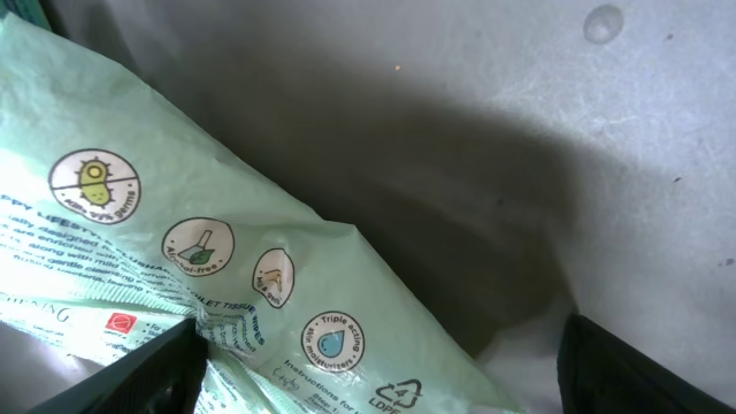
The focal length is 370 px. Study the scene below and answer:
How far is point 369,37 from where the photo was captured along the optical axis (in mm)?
76

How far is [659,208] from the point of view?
0.268ft

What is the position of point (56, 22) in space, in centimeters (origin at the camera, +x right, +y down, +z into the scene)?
(-6.9, -4.1, 8.1)

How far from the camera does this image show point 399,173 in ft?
0.283

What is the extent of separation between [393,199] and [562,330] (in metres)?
0.057

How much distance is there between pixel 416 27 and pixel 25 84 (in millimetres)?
73

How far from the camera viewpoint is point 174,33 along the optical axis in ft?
0.263

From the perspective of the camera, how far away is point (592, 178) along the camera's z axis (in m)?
0.081

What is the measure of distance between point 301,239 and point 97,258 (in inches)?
1.74

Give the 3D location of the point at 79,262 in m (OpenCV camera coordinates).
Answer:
(-0.062, 0.012, 0.079)

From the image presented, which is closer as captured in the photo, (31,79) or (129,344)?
(31,79)

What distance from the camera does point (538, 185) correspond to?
8.3cm

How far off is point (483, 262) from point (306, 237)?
0.044 m

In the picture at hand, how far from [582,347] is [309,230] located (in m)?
0.066

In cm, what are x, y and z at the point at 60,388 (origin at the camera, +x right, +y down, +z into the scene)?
(-10.5, 6.1, 12.5)

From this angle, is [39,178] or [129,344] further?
[129,344]

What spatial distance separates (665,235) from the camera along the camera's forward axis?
0.084 meters

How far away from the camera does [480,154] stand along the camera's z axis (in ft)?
0.270

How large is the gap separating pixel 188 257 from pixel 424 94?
6.0 centimetres

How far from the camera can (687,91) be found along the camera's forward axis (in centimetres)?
7.2
